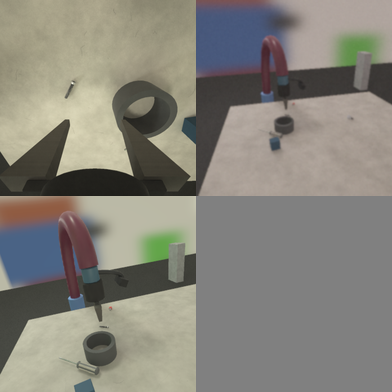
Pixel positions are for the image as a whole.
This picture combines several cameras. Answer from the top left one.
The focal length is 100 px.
1. Which would the camera see as farther away: the bolt located at (70,89) or the point at (3,143)?
point at (3,143)
2. What's the camera-distance offset of the point at (162,76) beyond the point at (33,33)? Answer in mm. Leave out the unit.
35
3. Give me the depth of the point at (51,56). Answer in mm. Leave out the unit.
166
4. What depth does the camera see the point at (102,111) at? Answer in mm. Leave out the unit.
217
5. Is the point at (165,1) less than 60 millimetres from the camera?
No
6. What's the depth to the point at (147,25)? Answer in mm. Leave out the unit.
152
7. If I drew a straight line from the bolt located at (70,89) to the point at (147,25), how long would it be? Answer in mm. Leave out the unit.
159
